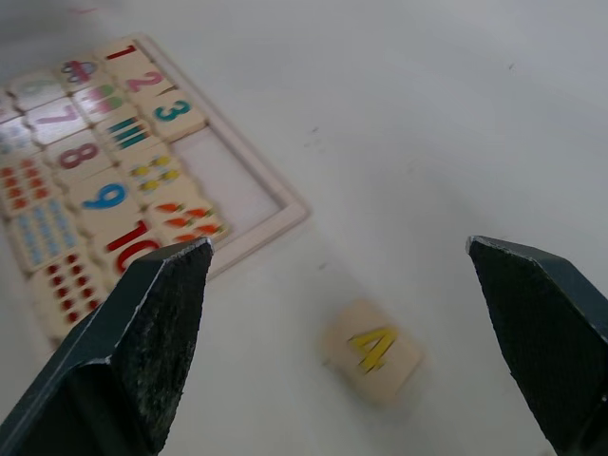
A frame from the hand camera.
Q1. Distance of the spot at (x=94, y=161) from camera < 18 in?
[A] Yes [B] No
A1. A

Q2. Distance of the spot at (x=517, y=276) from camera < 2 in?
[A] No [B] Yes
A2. A

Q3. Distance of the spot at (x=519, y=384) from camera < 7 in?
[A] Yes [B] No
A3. A

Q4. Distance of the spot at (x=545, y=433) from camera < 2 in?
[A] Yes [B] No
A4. B

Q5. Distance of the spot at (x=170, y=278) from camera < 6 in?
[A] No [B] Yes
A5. B

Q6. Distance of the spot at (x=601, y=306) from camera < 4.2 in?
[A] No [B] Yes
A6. B

